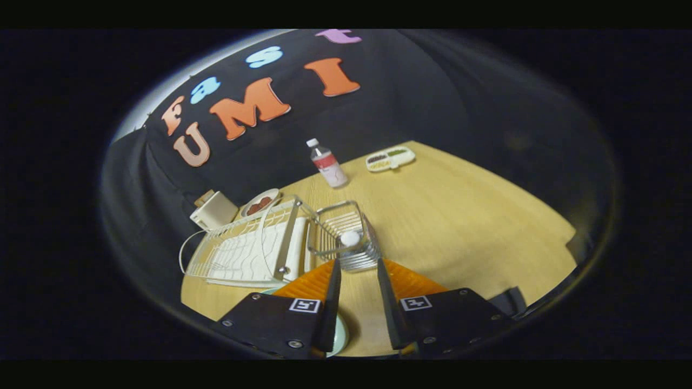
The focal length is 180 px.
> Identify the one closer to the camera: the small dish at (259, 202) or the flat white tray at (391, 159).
The flat white tray is nearer.
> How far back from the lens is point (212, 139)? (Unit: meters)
Estimated at 0.608 m.
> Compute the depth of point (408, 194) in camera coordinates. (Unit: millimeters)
Close to 387 mm.
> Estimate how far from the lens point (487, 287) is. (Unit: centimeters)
Approximately 15.4 cm.
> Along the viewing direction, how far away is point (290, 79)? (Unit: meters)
0.512 m, roughly.
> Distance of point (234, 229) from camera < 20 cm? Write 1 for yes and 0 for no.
0
